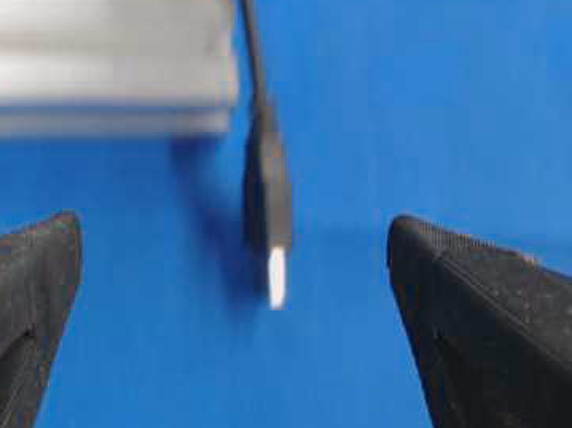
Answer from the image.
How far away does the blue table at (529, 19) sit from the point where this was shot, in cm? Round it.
approx. 29 centimeters
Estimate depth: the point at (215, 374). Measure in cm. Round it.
approx. 25 centimeters
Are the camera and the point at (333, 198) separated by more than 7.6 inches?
yes
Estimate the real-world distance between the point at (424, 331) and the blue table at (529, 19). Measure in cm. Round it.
approx. 18 centimeters
